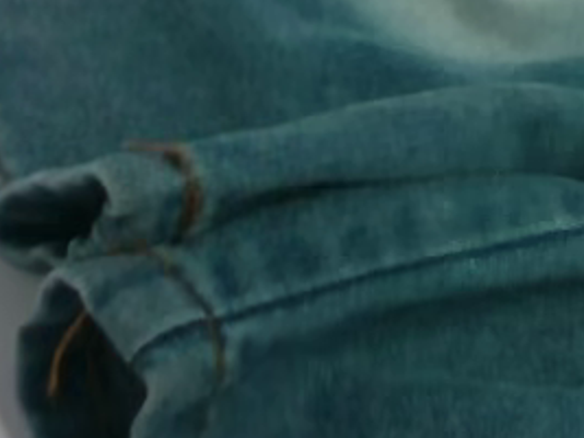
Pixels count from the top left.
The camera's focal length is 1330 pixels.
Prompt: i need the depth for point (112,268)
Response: 218 millimeters

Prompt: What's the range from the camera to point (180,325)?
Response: 222 millimeters

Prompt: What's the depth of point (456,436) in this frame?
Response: 248 millimeters

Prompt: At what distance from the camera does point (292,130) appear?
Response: 237 millimeters

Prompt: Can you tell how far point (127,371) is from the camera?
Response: 226 millimeters

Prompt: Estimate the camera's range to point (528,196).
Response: 275 millimeters

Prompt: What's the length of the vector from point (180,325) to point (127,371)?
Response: 12 millimeters

